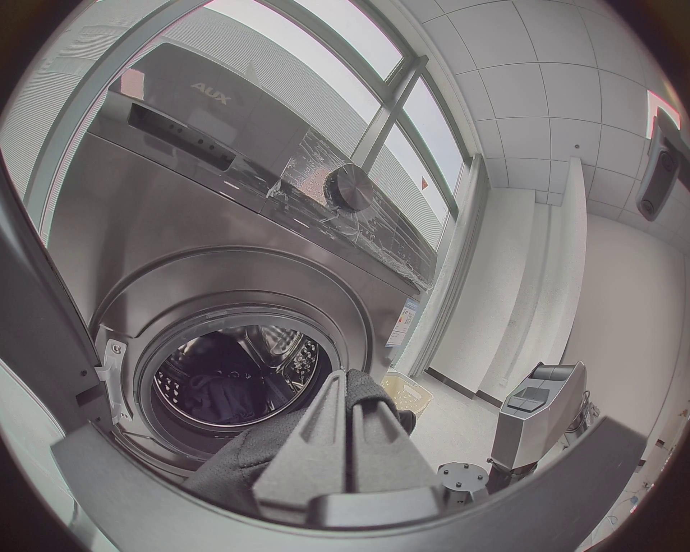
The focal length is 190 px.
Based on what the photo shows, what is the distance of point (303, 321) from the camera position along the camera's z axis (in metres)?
0.238

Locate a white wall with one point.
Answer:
[618, 323]

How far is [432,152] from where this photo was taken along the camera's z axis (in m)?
1.489

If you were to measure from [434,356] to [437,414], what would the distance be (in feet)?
3.426

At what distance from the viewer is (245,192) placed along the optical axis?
0.154 m

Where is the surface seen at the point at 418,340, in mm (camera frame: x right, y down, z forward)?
(748, 670, 1785)

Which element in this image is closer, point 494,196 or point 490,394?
point 490,394

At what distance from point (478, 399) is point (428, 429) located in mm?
1380

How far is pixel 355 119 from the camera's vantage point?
1012mm

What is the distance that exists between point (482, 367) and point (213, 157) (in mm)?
2653

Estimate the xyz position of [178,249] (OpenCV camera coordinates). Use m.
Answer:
(-0.152, -0.024, 0.135)

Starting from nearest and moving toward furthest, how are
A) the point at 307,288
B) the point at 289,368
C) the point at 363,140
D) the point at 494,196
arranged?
the point at 307,288 < the point at 289,368 < the point at 363,140 < the point at 494,196

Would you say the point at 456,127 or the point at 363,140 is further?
the point at 456,127

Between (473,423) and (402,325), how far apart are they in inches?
68.61

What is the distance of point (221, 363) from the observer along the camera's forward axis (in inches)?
17.05

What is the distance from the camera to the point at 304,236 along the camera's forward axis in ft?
0.667

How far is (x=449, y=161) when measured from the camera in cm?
172.2

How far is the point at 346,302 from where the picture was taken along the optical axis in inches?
10.83
